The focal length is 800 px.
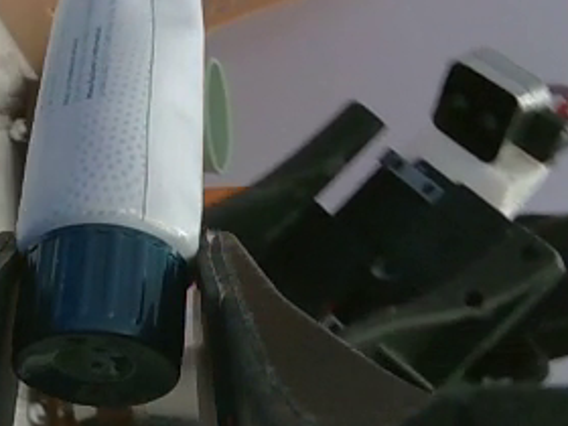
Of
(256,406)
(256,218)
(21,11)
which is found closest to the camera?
(256,406)

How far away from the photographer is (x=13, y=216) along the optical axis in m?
0.583

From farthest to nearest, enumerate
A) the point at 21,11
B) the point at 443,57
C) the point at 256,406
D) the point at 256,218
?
the point at 443,57 → the point at 21,11 → the point at 256,218 → the point at 256,406

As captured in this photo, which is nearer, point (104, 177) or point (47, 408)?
point (104, 177)

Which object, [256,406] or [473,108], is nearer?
[256,406]

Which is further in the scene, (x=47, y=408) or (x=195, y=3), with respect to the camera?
(x=47, y=408)

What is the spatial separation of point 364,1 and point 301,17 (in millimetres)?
71

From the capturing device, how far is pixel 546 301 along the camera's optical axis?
426mm

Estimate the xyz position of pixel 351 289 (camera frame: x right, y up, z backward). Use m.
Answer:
(0.030, -0.034, -0.382)

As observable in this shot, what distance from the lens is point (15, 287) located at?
0.125m

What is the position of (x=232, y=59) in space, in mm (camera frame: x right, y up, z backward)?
(-61, 179, -924)

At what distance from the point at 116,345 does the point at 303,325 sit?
38mm

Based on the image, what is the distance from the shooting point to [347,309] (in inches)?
15.12

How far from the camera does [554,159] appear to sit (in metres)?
0.384

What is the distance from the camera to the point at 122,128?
0.139 metres

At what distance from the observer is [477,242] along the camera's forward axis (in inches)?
14.45

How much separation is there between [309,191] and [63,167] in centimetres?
25.5

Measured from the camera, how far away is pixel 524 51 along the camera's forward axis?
871mm

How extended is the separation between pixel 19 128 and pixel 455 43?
50.9cm

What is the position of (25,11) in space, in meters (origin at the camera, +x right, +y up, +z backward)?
(-0.191, 0.149, -0.560)

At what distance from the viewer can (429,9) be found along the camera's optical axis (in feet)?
2.928

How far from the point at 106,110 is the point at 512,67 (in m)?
0.288

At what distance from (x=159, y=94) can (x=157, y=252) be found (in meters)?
0.031
